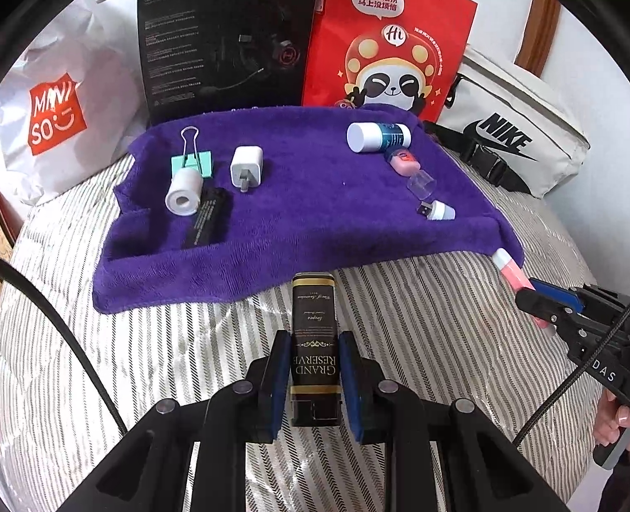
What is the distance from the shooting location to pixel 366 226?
0.163 m

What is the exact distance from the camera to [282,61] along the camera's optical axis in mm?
252

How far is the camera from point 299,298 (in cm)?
12.8

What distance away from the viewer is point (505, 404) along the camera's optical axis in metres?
0.131

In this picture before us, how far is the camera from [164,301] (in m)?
0.149

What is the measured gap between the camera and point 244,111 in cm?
25.7

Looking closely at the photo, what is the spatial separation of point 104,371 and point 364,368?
6.64 inches

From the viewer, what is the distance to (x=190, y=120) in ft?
0.787

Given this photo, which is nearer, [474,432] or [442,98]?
[474,432]

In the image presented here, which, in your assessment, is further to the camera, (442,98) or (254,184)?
(442,98)

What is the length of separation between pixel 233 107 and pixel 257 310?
10.78 inches

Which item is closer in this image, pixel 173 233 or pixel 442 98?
pixel 173 233

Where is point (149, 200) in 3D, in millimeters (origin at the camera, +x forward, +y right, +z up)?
(180, -140, 50)

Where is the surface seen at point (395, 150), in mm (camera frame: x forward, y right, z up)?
(262, 91, 121)

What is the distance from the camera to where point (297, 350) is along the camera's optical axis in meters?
0.113

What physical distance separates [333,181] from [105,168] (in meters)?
0.298

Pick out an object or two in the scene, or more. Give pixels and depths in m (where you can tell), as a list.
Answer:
- white charger (246, 166): 0.205 m
- Miniso bag (57, 114)
- white Nike bag (513, 135)
- black tube (206, 220): 0.175 m
- green binder clip (192, 160): 0.215 m
- clear cap (422, 185)
